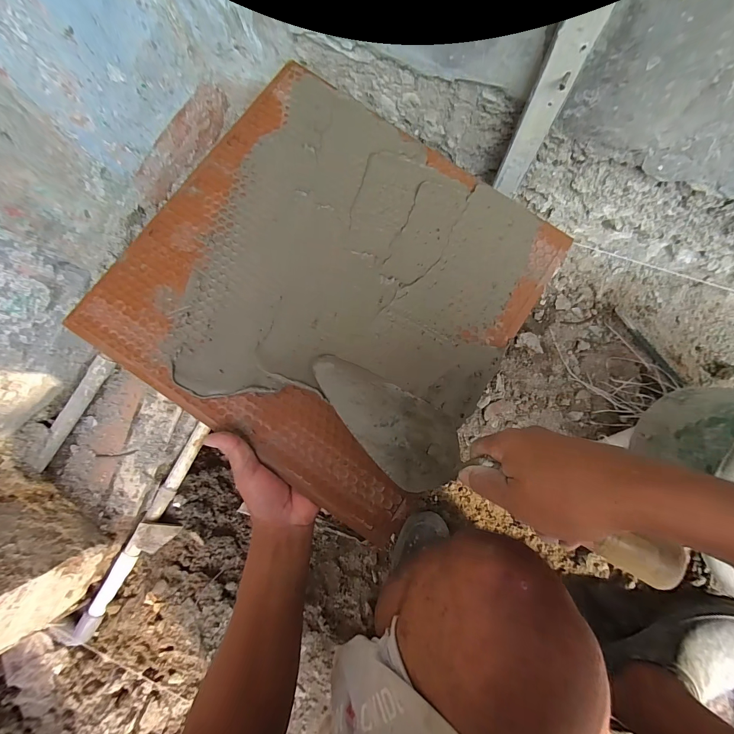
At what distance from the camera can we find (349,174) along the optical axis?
15.03 inches

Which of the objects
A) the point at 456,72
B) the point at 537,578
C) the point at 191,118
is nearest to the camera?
the point at 537,578

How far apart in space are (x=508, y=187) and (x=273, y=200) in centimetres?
32.3

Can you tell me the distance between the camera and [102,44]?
0.386 metres

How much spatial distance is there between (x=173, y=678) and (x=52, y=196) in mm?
754

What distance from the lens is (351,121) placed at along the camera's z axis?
0.389 metres

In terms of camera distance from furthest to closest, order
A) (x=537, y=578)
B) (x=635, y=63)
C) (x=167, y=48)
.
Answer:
(x=167, y=48) → (x=635, y=63) → (x=537, y=578)

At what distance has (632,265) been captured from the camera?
0.541 metres

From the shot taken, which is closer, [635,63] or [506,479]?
[506,479]

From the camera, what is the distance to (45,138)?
0.384 metres

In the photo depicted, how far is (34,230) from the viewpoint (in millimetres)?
421

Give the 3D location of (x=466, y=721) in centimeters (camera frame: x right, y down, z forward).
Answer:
(6.0, 21.3, 19.9)

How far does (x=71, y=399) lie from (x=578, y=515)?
72.2cm

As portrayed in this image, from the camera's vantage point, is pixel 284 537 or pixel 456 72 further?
pixel 456 72

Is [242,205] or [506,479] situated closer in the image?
[506,479]

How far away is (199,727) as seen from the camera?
0.965 feet

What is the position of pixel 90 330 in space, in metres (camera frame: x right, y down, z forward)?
(-0.285, -0.038, 0.341)

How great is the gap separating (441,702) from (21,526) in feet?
2.132

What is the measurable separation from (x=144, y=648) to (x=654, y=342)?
996 millimetres

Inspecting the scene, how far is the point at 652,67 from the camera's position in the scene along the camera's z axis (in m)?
0.303

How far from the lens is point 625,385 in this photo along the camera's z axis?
518 mm

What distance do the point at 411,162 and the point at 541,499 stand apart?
0.372 m

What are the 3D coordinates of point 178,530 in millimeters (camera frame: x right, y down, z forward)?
(-350, 303, 614)
